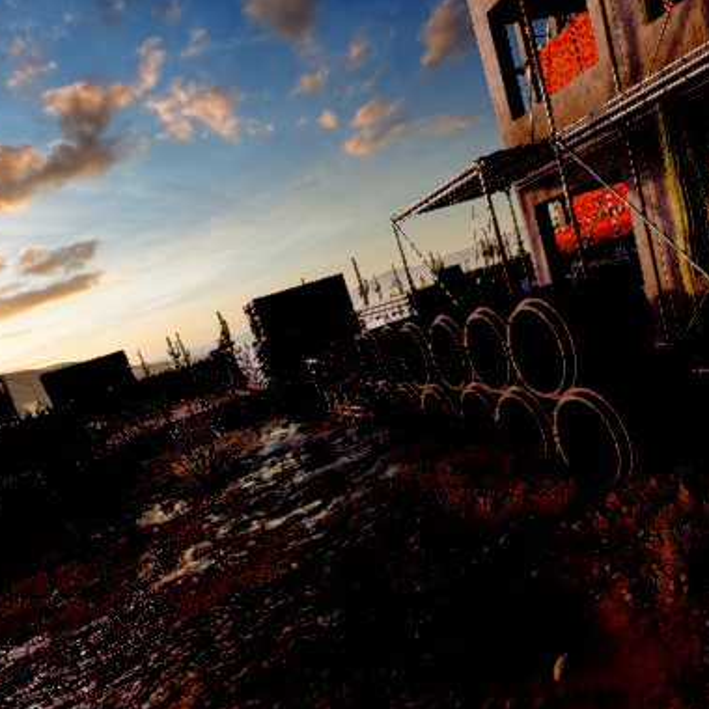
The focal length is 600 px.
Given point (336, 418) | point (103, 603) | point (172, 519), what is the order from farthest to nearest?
1. point (336, 418)
2. point (172, 519)
3. point (103, 603)

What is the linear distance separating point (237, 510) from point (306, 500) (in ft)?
5.78

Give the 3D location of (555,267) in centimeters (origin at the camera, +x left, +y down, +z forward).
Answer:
(-477, -195, 1409)

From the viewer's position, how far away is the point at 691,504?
16.9 feet

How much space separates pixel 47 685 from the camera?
6.50 m

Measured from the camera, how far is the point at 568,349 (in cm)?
642

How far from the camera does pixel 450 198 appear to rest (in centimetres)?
1318

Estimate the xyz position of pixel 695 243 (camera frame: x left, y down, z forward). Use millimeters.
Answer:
(-5851, -1845, 10038)

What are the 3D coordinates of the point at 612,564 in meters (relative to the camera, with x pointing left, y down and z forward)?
(-2.20, 1.80, 4.67)

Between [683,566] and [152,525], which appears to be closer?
[683,566]

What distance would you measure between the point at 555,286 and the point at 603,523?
3.81 m

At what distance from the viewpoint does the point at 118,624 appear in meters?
7.60

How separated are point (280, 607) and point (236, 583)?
1133 millimetres

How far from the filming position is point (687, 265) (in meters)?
10.2

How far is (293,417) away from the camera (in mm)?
19942

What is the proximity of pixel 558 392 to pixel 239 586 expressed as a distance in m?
4.59

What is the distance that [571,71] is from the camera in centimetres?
4190

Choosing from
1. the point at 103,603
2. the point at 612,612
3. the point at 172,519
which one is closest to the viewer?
the point at 612,612

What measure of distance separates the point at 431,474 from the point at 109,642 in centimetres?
469

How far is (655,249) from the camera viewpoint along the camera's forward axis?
427 inches

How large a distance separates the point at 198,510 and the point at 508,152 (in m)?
8.65

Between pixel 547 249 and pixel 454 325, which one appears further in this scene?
pixel 547 249

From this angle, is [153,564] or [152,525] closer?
[153,564]
